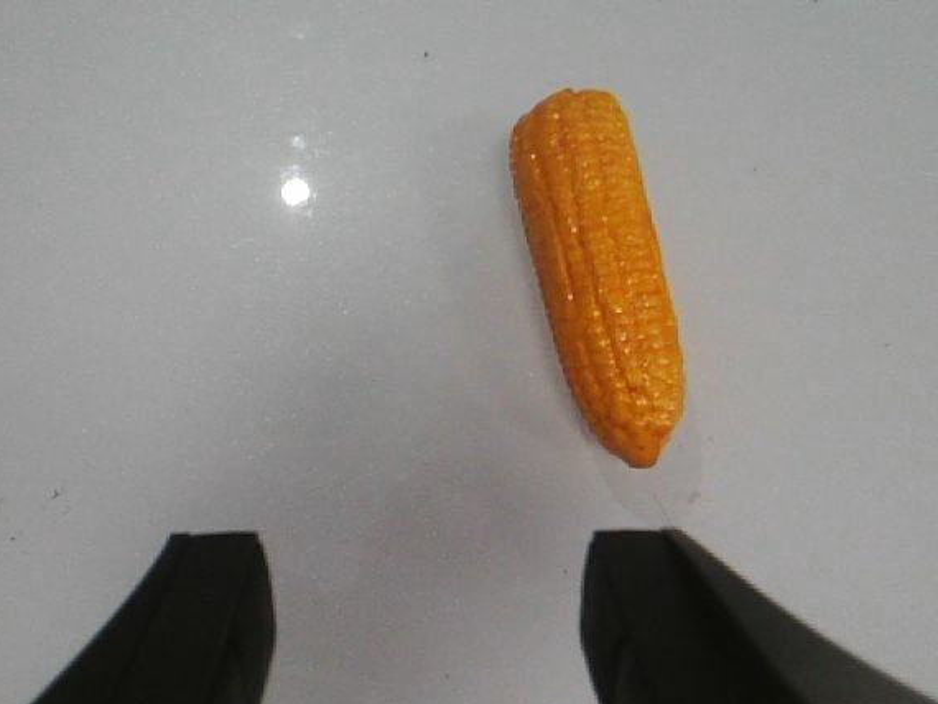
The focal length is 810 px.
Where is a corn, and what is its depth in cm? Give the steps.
Pixel: (573, 160)
Opposite edges: (556, 93), (648, 465)
Size in the image = sqrt((648 - 556)^2 + (465 - 93)^2) = 383 px
True size ≈ 13.5 cm
Distance = focal length * true size / size in the image = 810 * 13.5 / 383 = 28.6 cm
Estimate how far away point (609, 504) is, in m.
0.286
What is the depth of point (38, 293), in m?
0.328
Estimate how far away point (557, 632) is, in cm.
27.5
